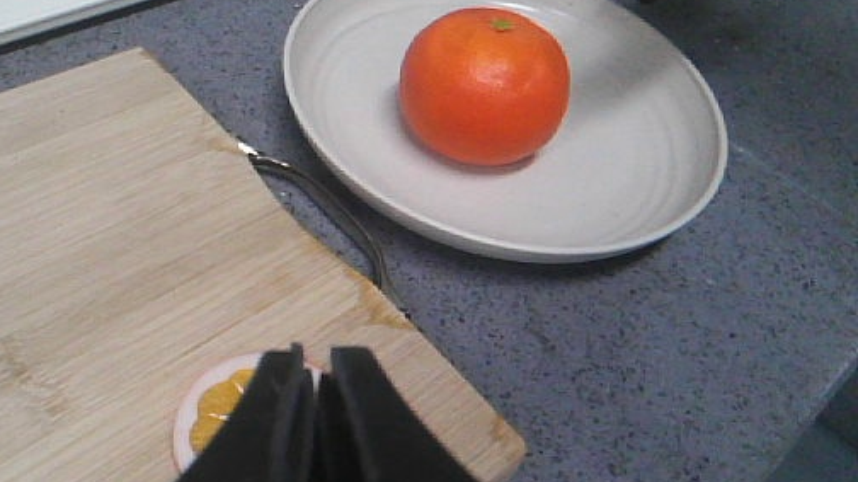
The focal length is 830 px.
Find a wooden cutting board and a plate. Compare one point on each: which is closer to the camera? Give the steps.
Wooden cutting board: at (9, 276), depth ≈ 28.7 cm
Plate: at (632, 166), depth ≈ 38.7 cm
Comparison: 28.7 < 38.7
Closer to the camera: wooden cutting board
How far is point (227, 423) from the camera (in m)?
0.10
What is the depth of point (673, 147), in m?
0.39
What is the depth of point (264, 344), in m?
0.28
